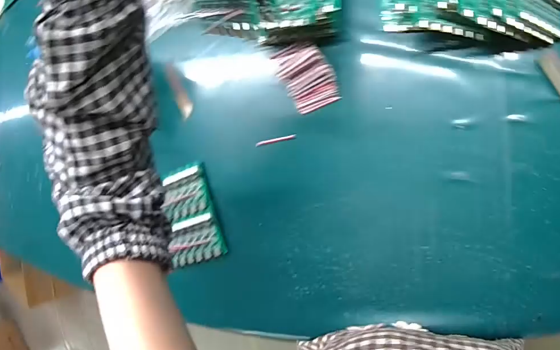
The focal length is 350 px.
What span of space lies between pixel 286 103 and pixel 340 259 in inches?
7.81

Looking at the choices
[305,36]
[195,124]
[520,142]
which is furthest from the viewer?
[195,124]

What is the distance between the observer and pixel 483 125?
1.117 feet

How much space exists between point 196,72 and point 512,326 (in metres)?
0.537

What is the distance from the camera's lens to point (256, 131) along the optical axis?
438mm

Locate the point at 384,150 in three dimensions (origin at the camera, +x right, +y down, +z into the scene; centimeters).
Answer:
(11.8, -2.8, 38.4)

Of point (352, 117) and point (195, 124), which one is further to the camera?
point (195, 124)

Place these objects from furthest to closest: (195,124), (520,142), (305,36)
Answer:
(195,124) > (305,36) > (520,142)

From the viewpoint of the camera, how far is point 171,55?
1.598 feet

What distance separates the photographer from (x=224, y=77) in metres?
0.455

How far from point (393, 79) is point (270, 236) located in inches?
9.51

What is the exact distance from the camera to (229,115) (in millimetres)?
450

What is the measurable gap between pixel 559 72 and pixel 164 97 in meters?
0.523

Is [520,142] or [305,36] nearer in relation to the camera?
[520,142]

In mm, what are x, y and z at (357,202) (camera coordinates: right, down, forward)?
(90, 33, 399)

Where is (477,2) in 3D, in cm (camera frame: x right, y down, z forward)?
(19.0, -17.8, 27.9)

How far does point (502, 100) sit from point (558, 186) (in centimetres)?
12.4

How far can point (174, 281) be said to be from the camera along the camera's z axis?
1.579 ft

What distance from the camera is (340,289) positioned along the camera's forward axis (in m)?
0.406

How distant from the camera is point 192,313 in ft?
1.542

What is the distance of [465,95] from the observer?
1.135 ft

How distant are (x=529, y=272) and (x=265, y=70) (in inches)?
16.20
